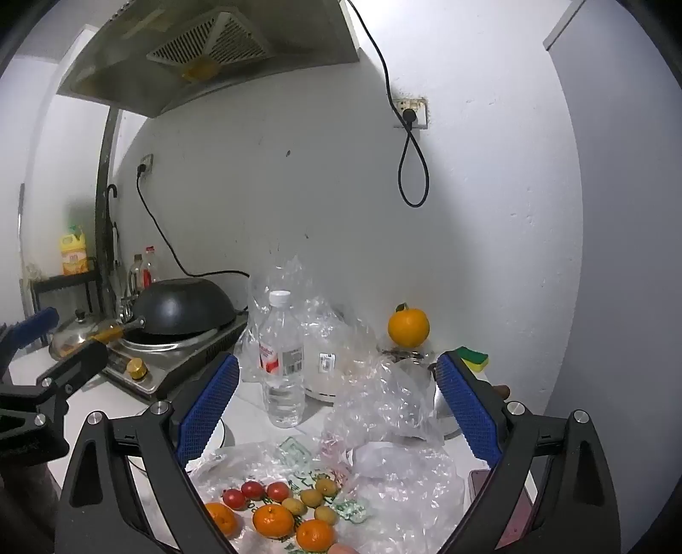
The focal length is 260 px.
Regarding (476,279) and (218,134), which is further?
(218,134)

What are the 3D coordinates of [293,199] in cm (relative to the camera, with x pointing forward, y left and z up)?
(67.5, 11.6, 21.3)

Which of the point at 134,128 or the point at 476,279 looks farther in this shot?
the point at 134,128

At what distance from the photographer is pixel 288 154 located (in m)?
0.659

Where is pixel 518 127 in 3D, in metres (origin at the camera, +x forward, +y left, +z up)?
(0.494, -0.487, 0.407)

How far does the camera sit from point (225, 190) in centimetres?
72.0

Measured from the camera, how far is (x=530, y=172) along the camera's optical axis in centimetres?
51.0

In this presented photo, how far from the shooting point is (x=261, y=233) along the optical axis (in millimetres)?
713

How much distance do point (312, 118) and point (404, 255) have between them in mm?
450

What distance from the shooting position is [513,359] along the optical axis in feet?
1.953

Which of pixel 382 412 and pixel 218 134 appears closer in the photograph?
pixel 382 412

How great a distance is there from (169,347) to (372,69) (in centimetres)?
86.6

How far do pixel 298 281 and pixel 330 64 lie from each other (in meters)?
0.638

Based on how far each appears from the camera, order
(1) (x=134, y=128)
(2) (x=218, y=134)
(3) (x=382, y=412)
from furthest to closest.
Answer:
(1) (x=134, y=128) → (2) (x=218, y=134) → (3) (x=382, y=412)

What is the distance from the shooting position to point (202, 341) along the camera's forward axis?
51.0 cm

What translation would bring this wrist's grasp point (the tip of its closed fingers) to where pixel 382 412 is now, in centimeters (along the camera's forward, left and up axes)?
(14.2, -5.1, -11.7)

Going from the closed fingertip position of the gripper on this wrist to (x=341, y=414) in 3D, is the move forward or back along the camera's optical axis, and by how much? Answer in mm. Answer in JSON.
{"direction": "forward", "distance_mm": 183}

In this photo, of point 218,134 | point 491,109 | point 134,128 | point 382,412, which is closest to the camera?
point 382,412

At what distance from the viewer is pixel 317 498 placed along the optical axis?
22.6cm

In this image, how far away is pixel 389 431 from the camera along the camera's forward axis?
28.3cm

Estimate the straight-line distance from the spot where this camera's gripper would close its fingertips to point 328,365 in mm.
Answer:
350

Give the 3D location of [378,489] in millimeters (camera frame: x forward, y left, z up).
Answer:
(239, -50, -255)

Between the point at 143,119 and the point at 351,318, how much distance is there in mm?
1235

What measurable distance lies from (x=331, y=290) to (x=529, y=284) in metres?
0.537

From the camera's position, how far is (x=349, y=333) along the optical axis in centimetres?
45.8

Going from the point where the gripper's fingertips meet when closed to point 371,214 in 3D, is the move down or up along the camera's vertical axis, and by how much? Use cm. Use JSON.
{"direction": "up", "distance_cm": 19.5}

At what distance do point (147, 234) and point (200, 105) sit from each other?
0.536m
